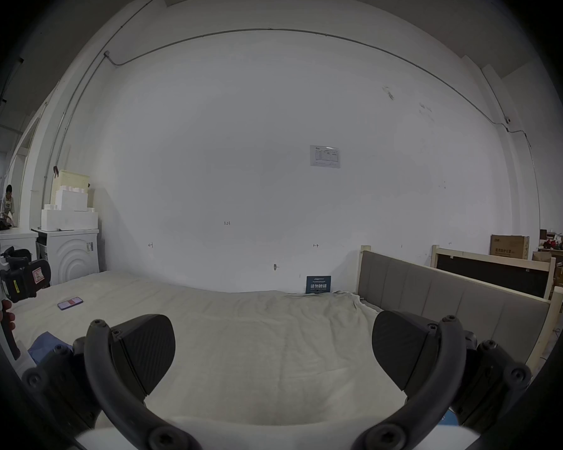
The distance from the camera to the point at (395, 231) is 1.24 m.
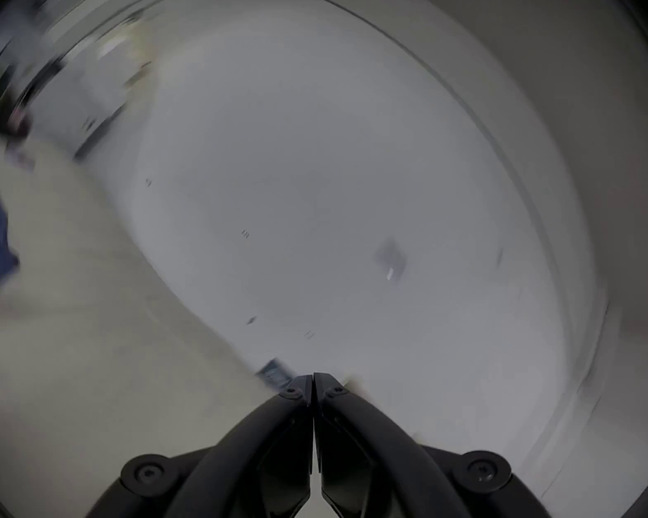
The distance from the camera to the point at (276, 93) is 1.24 m.
